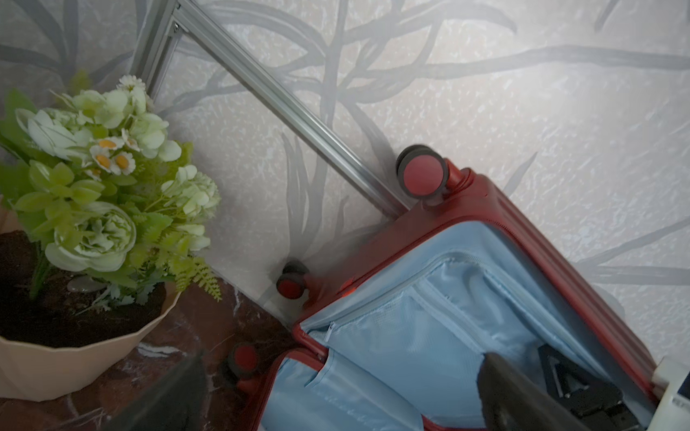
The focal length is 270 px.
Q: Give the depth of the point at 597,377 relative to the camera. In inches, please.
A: 12.8 inches
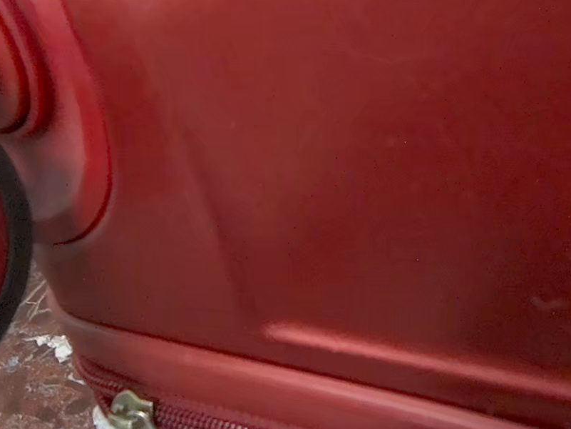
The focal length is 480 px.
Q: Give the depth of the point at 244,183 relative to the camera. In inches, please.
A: 3.4 inches
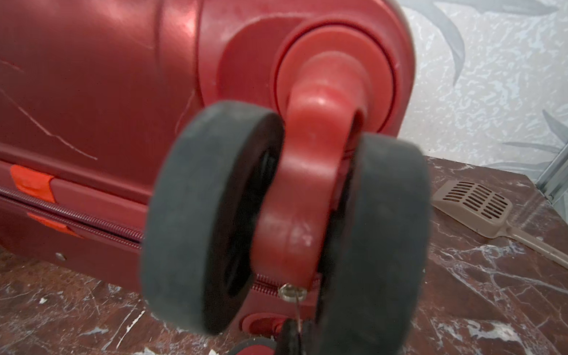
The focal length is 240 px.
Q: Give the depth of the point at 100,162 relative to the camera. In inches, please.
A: 5.4 inches
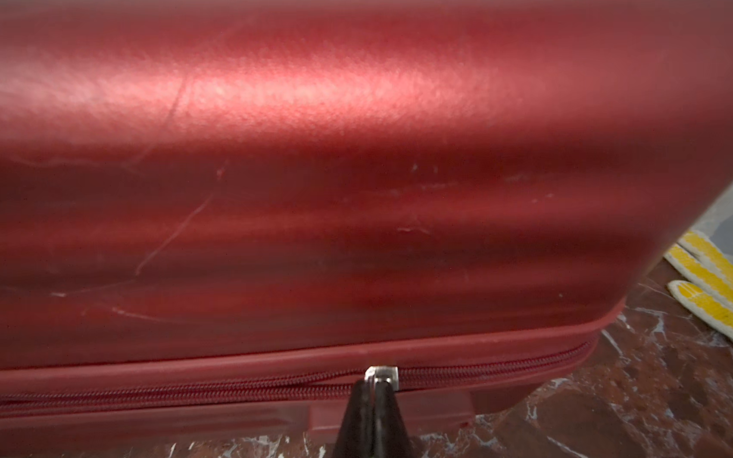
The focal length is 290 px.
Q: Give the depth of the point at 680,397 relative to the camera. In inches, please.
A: 9.4 inches
